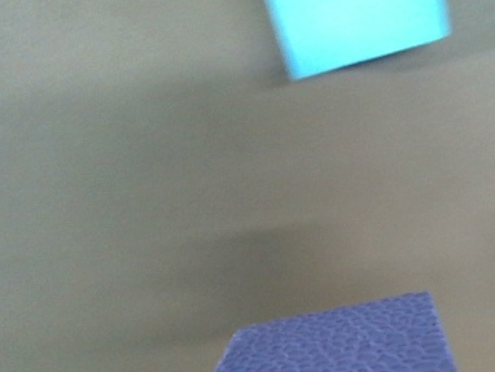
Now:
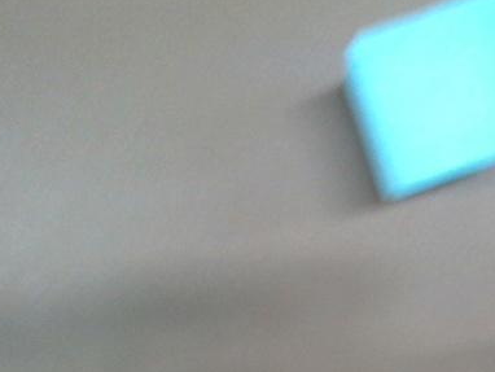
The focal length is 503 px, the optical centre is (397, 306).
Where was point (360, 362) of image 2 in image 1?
[281, 231]
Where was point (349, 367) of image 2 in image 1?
[271, 234]
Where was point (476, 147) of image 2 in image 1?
[365, 37]
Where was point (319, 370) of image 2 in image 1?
[243, 234]
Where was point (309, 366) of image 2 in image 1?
[234, 229]
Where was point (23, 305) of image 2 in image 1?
out of view
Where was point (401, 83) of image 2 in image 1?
out of view
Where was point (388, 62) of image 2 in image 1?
out of view
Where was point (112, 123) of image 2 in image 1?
out of view
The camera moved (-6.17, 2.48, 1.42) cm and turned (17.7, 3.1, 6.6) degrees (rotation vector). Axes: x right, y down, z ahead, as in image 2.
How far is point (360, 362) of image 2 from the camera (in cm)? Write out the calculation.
In image 1: (281, 231)
Lens distortion: small
Corrected for the turn = (281, 231) rotated by (-17.7, -3.1, -6.6) degrees = (252, 403)
Shift in x = 252 - 360 = -108 px
Pixels from centre = 252 - 397 = -145 px
Depth = (focal length * move right - pixels from centre * move ahead) / shift = (503 * (-6.17) - (-145) * 1.42) / (-108) = (-3103.51 - (-205.9)) / (-108) = -2897.61 / (-108) = 26.8 cm
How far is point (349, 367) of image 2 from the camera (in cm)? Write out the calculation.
In image 1: (271, 234)
Lens distortion: small
Corrected for the turn = (271, 234) rotated by (-17.7, -3.1, -6.6) degrees = (242, 408)
Shift in x = 242 - 349 = -107 px
Pixels from centre = 242 - 397 = -155 px
Depth = (focal length * move right - pixels from centre * move ahead) / shift = (503 * (-6.17) - (-155) * 1.42) / (-107) = (-3103.51 - (-220.1)) / (-107) = -2883.41 / (-107) = 26.9 cm
